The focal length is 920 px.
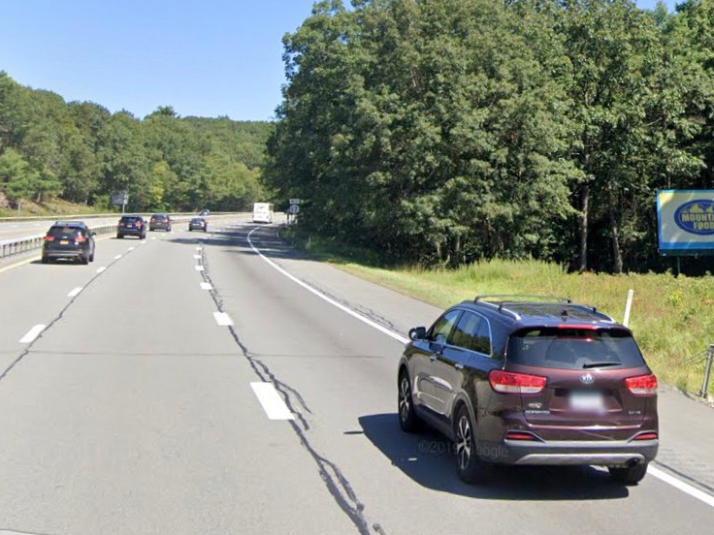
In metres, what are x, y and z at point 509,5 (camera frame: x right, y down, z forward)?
(10.09, -17.75, 63.22)

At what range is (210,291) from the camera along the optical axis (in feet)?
91.1

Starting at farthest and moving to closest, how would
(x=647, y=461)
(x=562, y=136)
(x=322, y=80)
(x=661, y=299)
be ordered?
(x=322, y=80), (x=562, y=136), (x=661, y=299), (x=647, y=461)

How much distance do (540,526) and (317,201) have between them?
54545 mm

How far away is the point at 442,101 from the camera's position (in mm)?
43489

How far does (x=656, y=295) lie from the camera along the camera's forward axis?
32.1 metres

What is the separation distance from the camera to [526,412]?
7.73 m

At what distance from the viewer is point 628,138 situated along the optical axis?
165 feet

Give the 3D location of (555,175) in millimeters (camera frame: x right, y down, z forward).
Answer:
(9015, -4343, 44507)

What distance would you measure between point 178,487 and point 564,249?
53810 millimetres

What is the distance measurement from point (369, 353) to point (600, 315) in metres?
7.89

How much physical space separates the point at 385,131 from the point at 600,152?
1310 centimetres

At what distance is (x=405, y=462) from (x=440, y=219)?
3469 centimetres

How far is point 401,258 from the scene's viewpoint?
5260 cm

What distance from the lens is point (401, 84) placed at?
47257 mm

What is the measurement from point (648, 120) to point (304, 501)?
47211 mm

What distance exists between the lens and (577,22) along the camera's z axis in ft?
169

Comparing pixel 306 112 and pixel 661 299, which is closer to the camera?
pixel 661 299

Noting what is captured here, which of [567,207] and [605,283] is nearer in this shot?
[605,283]

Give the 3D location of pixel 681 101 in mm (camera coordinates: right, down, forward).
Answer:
(16467, -8712, 50278)

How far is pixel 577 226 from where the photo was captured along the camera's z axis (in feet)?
194

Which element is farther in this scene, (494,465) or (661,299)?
(661,299)

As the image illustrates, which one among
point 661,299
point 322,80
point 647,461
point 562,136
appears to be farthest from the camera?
point 322,80
